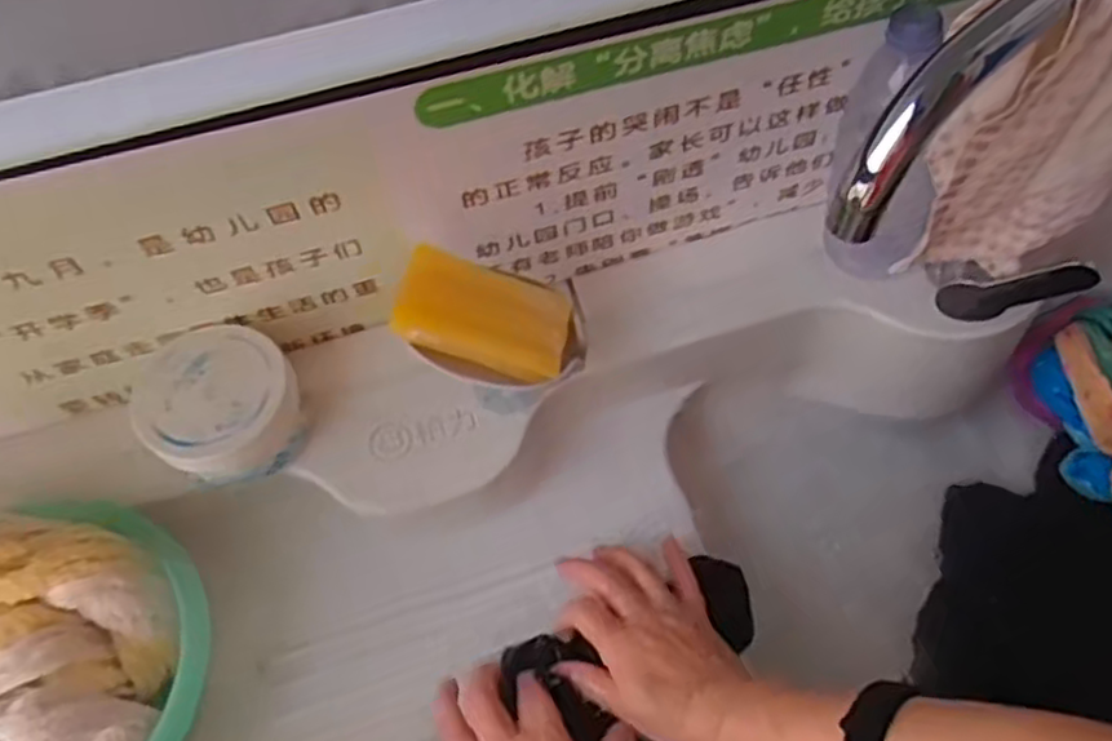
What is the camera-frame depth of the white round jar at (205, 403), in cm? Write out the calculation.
Opposite edges: (129, 415), (306, 415)
True size across the view ≈ 11.6 cm
Size in the image = 306 − 129 = 177 px
Focal length ≈ 900 px
Depth = focal length × true size / size in the image = 900 × 11.6 / 177 = 59.0 cm
